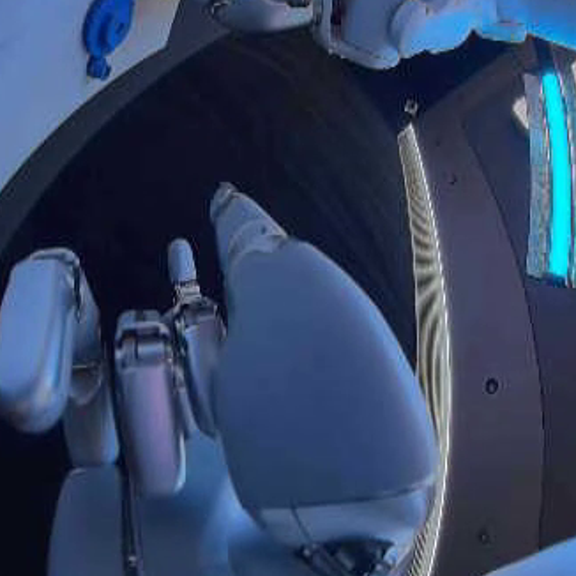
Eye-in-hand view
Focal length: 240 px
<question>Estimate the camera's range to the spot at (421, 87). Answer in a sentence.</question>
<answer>Measured from the camera, the spot at (421, 87) is 2.16 m away.</answer>
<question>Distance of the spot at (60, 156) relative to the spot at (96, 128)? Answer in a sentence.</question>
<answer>Measured in 3D, the distance from the spot at (96, 128) to the spot at (60, 156) is 0.07 m.</answer>
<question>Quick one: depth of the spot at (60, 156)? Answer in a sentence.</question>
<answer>The spot at (60, 156) appears at a camera distance of 0.18 m.</answer>
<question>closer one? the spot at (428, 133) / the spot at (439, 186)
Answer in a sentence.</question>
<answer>For the spot at (428, 133) versus the spot at (439, 186), closer to the camera is the spot at (439, 186).</answer>
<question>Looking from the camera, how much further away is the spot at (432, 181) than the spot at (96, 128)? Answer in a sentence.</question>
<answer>From the camera, the spot at (432, 181) is more distant than the spot at (96, 128) by 1.74 m.</answer>
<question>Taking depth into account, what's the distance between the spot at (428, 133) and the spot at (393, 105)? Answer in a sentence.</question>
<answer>The segment joining the spot at (428, 133) and the spot at (393, 105) has a length of 0.54 m.</answer>
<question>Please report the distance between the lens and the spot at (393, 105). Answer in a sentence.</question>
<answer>The spot at (393, 105) has a depth from the camera of 2.44 m.</answer>
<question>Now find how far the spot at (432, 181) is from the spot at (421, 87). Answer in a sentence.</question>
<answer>The spot at (421, 87) and the spot at (432, 181) are 1.03 m apart.</answer>
